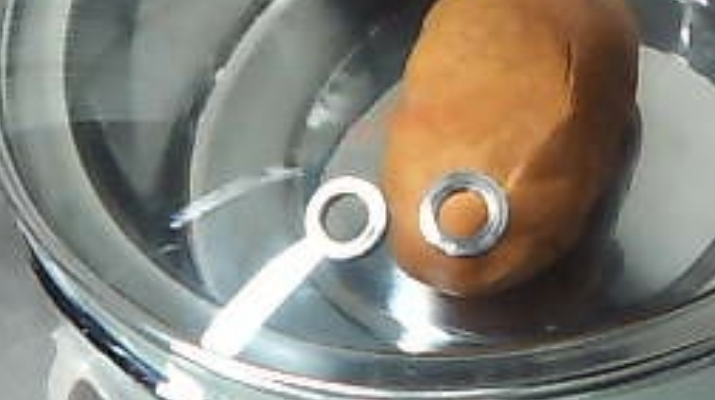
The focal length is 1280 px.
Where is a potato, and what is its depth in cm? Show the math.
Position in the image: (517, 114)
Endpoints: (401, 81), (622, 172)
Span in the image = √((622 − 401)² + (172 − 81)²) = 239 px
Actual span ≈ 6.0 cm
Depth = focal length × actual span / span in the image = 1280 × 6.0 / 239 = 32.1 cm
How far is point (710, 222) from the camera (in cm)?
34.3
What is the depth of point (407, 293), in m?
0.35
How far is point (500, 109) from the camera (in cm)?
30.1
